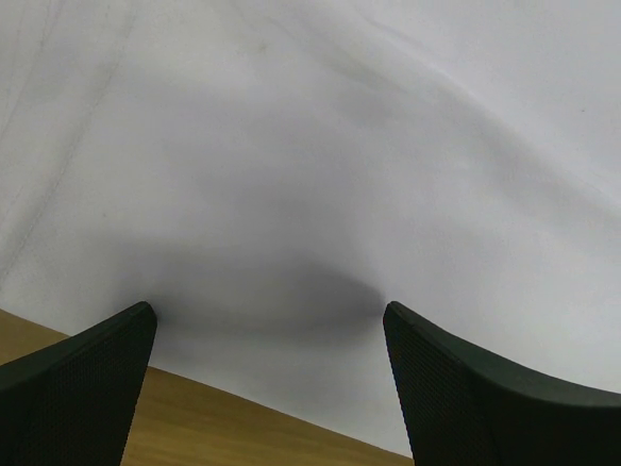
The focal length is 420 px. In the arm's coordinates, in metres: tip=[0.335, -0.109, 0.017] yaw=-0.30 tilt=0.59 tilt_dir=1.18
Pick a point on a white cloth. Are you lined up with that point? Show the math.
White cloth: at (267, 169)
Where the gripper would land: (265, 306)
Error right in the image: about 0.001 m
Error up in the image: about 0.050 m
Image right, in the arm's axes = (cos(yaw), sin(yaw)) = (cos(-0.30), sin(-0.30)) = (0.955, -0.296)
Image up, in the arm's axes = (-sin(yaw), cos(yaw)) = (0.296, 0.955)
Move = error right * image right + error up * image up = 0.001 * (0.955, -0.296) + 0.050 * (0.296, 0.955) = (0.016, 0.047) m
Target = tip + move = (0.335, -0.109) + (0.016, 0.047) = (0.351, -0.062) m
Length of the move = sqrt(0.016^2 + 0.047^2) = 0.050 m
Lined up (within 0.02 m)? 0.050 >= 0.02, so no
